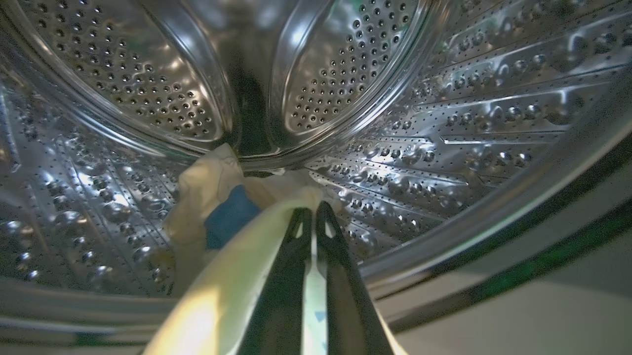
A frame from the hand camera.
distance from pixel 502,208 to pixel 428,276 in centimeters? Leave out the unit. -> 5.8
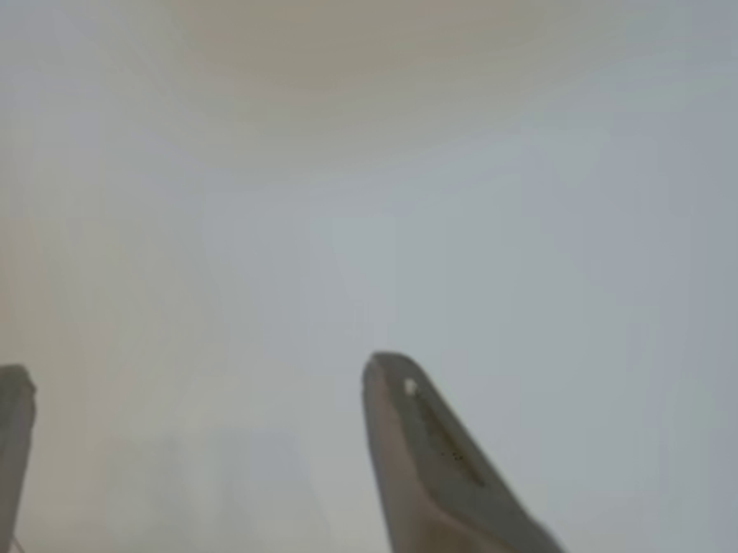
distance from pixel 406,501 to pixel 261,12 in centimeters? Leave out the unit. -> 15.6
